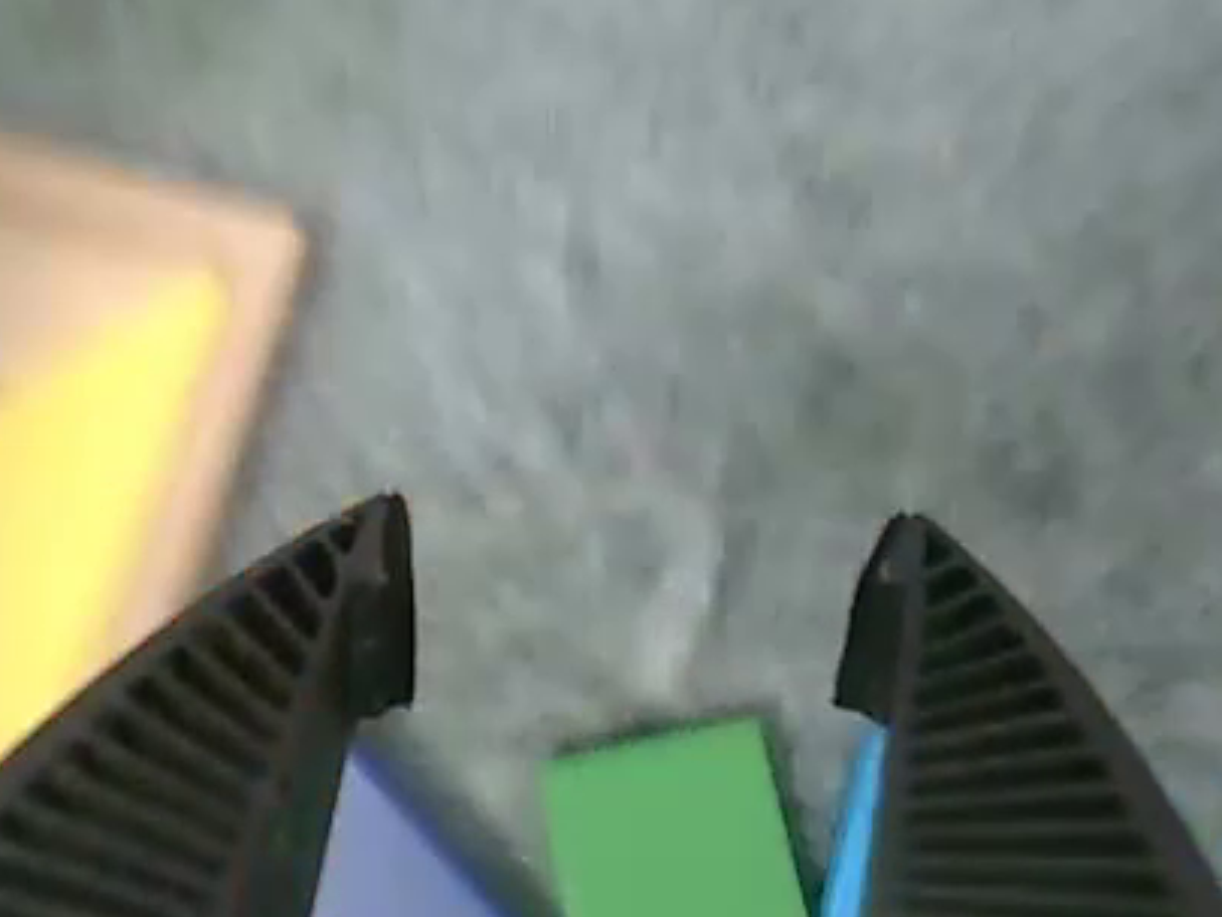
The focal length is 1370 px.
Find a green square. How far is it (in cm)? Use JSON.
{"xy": [668, 852], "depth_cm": 22.0}
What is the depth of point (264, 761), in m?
0.097
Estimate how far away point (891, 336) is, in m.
0.242
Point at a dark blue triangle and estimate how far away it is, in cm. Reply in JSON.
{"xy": [399, 909], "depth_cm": 22.4}
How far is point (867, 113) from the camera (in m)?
0.251
